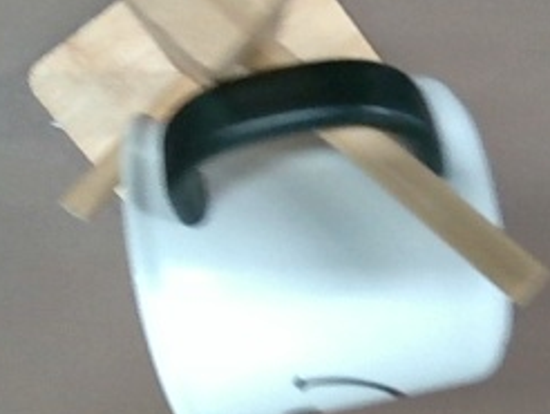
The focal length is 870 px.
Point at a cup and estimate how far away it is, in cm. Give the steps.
Pixel: (296, 298)
Edge pixels: (134, 284), (495, 196)
Span in pixels = √((495 - 134)² + (284 - 196)²) = 372 px
Real span ≈ 9.6 cm
Distance = focal length × real span / span in pixels = 870 × 9.6 / 372 = 22.5 cm
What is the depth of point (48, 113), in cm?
47.3
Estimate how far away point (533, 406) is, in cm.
54.0
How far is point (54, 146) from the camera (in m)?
0.475
